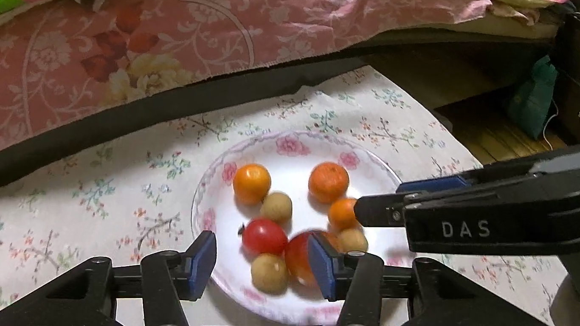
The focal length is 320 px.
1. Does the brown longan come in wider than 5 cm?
no
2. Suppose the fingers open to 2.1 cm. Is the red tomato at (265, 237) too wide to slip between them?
yes
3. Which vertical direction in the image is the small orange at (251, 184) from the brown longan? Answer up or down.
up
